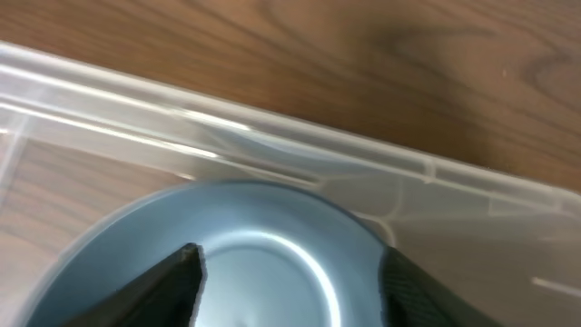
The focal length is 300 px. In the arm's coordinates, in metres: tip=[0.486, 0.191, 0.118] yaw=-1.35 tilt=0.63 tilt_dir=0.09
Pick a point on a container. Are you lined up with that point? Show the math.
Container: at (113, 135)
Where the gripper would land, going straight down: (271, 242)
Gap right in the picture ≈ -0.117 m
Gap up in the picture ≈ 0.076 m
Picture right, in the arm's axes = (cos(yaw), sin(yaw)) = (cos(-1.35), sin(-1.35)) = (0.219, -0.976)
Picture up, in the arm's axes = (-sin(yaw), cos(yaw)) = (0.976, 0.219)
Move = gap right × picture right + gap up × picture up = -0.117 × (0.219, -0.976) + 0.076 × (0.976, 0.219) = (0.049, 0.131) m
Goal = tip + move = (0.486, 0.191) + (0.049, 0.131) = (0.535, 0.322) m
Distance to move = √(0.049² + 0.131²) = 0.140 m
Lined up (within 0.02 m)? 0.140 ≥ 0.02, so no
